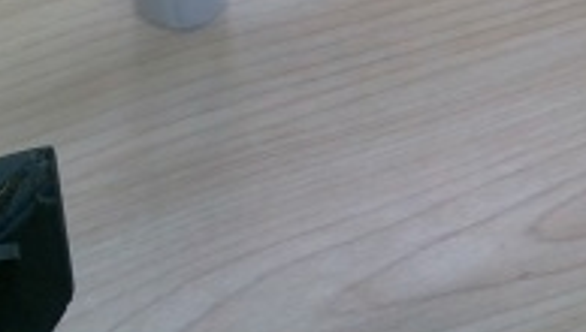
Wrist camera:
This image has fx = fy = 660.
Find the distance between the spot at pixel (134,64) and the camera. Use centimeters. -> 16.9 centimeters.
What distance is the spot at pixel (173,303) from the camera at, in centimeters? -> 13.7 centimeters.
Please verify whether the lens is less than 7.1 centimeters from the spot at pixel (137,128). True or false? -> False.
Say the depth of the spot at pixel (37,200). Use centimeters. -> 7.8 centimeters.
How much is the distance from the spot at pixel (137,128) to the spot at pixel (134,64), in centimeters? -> 1.9 centimeters.
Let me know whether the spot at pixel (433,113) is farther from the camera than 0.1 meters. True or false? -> True.
